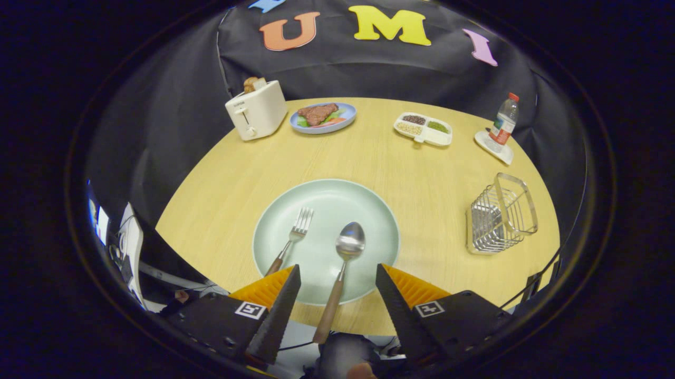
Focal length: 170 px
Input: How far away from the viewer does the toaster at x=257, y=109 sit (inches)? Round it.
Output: 14 inches
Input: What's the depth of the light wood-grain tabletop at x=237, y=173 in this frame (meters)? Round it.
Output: 0.36 meters
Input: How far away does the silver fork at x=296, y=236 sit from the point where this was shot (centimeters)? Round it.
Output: 24 centimeters
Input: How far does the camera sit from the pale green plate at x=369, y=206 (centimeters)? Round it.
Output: 25 centimeters
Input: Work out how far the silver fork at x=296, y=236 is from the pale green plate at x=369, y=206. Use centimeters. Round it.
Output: 12 centimeters
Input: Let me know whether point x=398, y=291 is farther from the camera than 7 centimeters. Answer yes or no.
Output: yes
